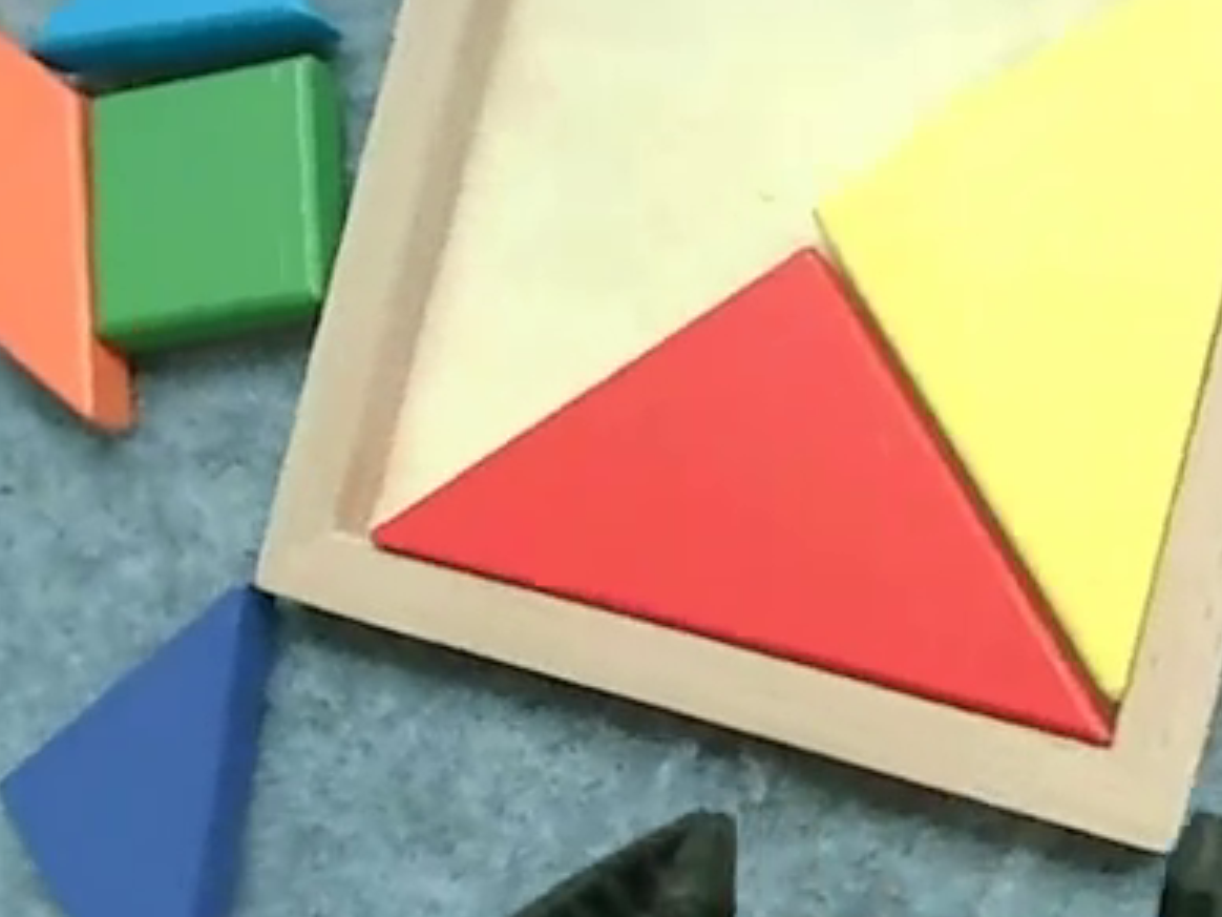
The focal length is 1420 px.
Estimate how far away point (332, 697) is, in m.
0.191
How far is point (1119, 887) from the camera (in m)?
0.164
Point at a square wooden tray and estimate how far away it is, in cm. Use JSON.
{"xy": [1119, 792], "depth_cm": 15.7}
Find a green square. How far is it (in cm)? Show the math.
Pixel: (215, 168)
Edges: (212, 74), (223, 335)
Apparent span = sqrt((223 - 212)^2 + (335 - 74)^2) = 261 px
Physical span: about 3.6 cm
Depth = focal length * physical span / apparent span = 1420 * 3.6 / 261 = 19.6 cm
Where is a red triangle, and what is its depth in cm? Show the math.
Pixel: (757, 490)
Edges: (739, 642), (838, 281)
Apparent span = sqrt((838 - 739)^2 + (642 - 281)^2) = 374 px
Physical span: about 4.5 cm
Depth = focal length * physical span / apparent span = 1420 * 4.5 / 374 = 17.1 cm
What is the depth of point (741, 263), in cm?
18.0
